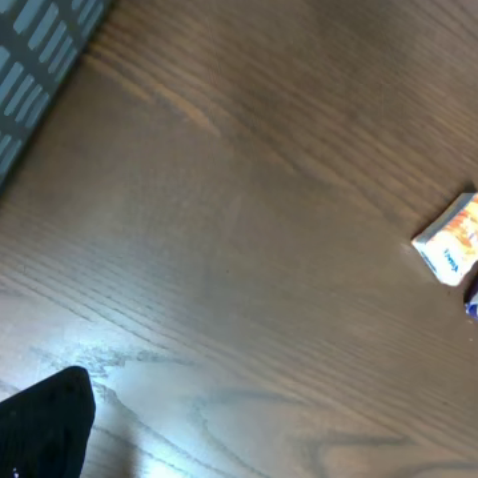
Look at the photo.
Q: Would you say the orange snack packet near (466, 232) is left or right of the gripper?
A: right
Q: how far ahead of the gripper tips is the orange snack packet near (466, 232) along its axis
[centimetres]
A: 27.7
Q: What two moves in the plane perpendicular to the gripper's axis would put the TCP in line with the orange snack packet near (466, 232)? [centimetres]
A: right by 15.2; down by 9.1
